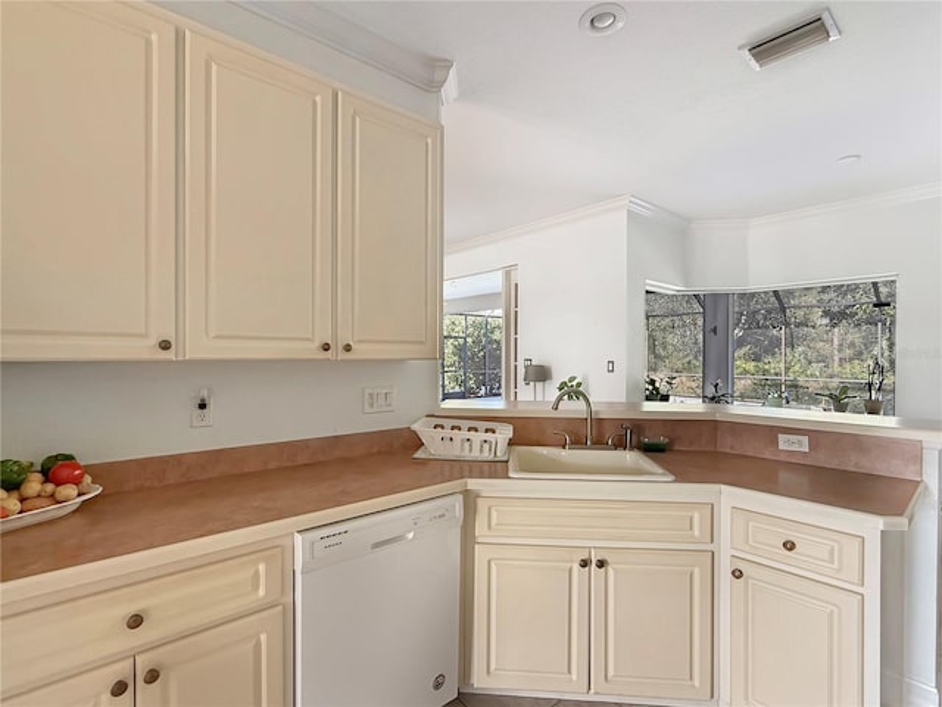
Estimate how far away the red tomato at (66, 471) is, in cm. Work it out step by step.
Endpoints: (47, 476), (85, 473)
True span: about 10.4 cm
Span in pixels = sqrt((85 - 47)^2 + (476 - 473)^2) = 38 px
Focal length: about 500 px
Distance from the camera = focal length * true span / span in pixels = 500 * 10.4 / 38 = 136.8 cm
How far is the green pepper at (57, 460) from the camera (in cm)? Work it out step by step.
Endpoints: (40, 471), (72, 454)
True span: about 10.1 cm
Span in pixels = sqrt((72 - 40)^2 + (471 - 454)^2) = 36 px
Distance from the camera = focal length * true span / span in pixels = 500 * 10.1 / 36 = 140.3 cm
